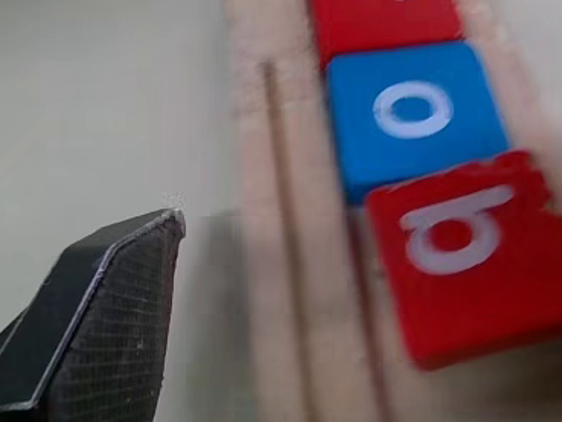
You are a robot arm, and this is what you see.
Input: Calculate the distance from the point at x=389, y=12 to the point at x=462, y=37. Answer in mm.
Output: approx 16 millimeters
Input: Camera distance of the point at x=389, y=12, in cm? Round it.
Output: Maybe 12 centimeters.
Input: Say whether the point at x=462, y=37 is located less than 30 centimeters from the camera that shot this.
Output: Yes
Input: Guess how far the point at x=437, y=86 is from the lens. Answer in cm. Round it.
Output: Looks like 11 centimeters.
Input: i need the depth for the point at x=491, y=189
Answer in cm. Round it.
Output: Its depth is about 10 centimeters.
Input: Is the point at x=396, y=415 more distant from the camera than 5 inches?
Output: No
